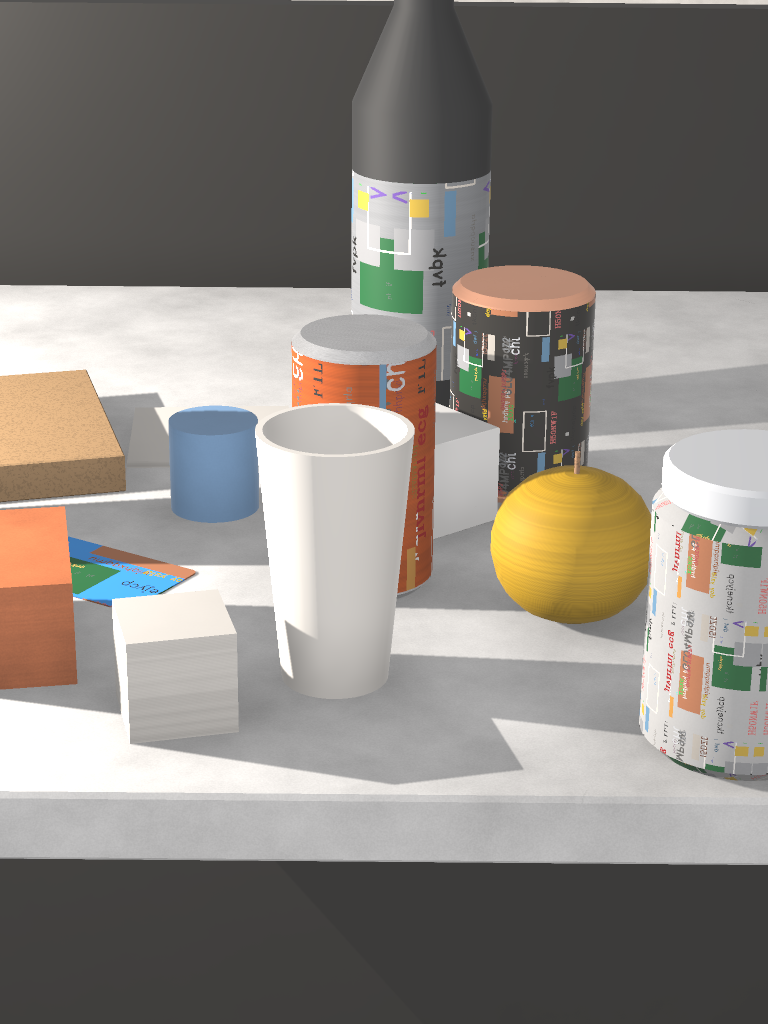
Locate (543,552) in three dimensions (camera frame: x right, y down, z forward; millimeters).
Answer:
(70, 18, 901)

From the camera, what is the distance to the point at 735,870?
1.627 meters

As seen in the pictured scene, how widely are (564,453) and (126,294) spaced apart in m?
0.471

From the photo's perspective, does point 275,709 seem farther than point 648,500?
No

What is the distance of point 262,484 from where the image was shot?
84.4 centimetres

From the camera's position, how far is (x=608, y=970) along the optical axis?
5.455 ft

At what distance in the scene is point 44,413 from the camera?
1135 millimetres

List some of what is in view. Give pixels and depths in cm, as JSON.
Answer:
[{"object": "cylinder", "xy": [213, 464], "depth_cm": 103.3}, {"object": "cube", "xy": [175, 666], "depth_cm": 82.0}]

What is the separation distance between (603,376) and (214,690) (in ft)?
1.677

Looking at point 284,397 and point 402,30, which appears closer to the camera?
point 402,30

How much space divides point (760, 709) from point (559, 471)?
0.589ft

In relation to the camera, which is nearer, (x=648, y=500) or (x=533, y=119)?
(x=648, y=500)

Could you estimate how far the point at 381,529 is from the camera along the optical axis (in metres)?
0.837

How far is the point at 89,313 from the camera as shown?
1387mm

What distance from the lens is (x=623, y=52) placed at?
1388mm

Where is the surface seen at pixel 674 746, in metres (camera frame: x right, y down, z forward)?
(0.114, 0.092, 0.806)

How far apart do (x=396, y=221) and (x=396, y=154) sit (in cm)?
3.6

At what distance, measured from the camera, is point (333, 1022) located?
168.2 centimetres
